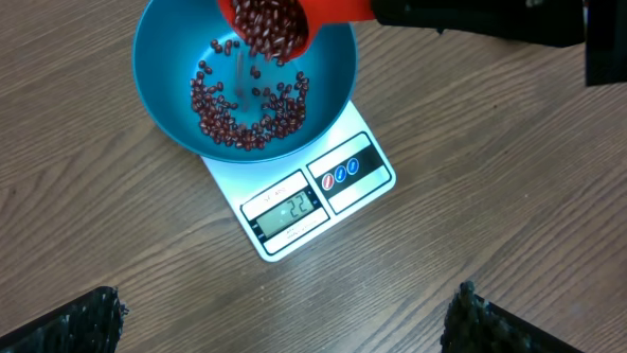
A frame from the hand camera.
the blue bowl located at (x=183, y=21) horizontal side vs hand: left
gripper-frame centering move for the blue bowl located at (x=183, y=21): left 9.0 centimetres, then up 6.9 centimetres
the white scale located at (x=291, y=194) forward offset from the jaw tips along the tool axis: 21.6 centimetres
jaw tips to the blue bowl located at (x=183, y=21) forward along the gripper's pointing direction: 25.1 centimetres
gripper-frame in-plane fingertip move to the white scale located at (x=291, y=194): right 0.2 centimetres, then down 7.8 centimetres
